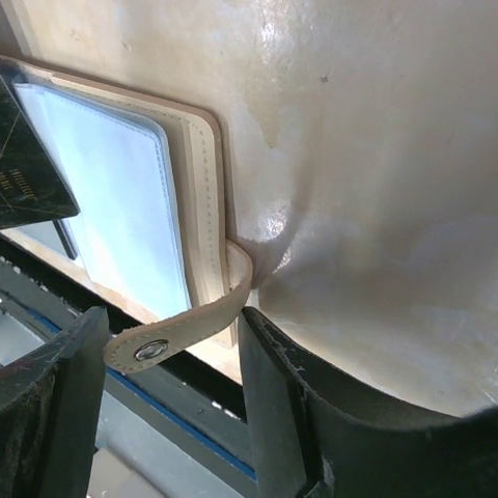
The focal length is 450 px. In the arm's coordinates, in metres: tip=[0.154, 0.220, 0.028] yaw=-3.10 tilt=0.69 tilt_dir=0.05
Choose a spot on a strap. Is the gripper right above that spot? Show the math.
Strap: at (149, 342)
Going straight down, the gripper lands at: (196, 289)
Error right in the picture ~ 0.010 m (measured in the arm's xy plane; from this camera angle, the point appears left of the landing spot)
Error up in the picture ~ 0.020 m (measured in the arm's xy plane; from this camera angle, the point appears below the landing spot)
Picture right, in the arm's axes = (cos(yaw), sin(yaw)) = (cos(-3.10), sin(-3.10)) = (-0.999, -0.042)
Picture up, in the arm's axes = (-sin(yaw), cos(yaw)) = (0.042, -0.999)
Move = error right * picture right + error up * picture up = 0.010 * (-0.999, -0.042) + 0.020 * (0.042, -0.999) = (-0.009, -0.020) m
New position = tip + move = (0.154, 0.220) + (-0.009, -0.020) = (0.145, 0.200) m
Distance to move = sqrt((-0.009)**2 + (-0.020)**2) = 0.022 m
Lined up (within 0.02 m)? 0.022 >= 0.02, so no
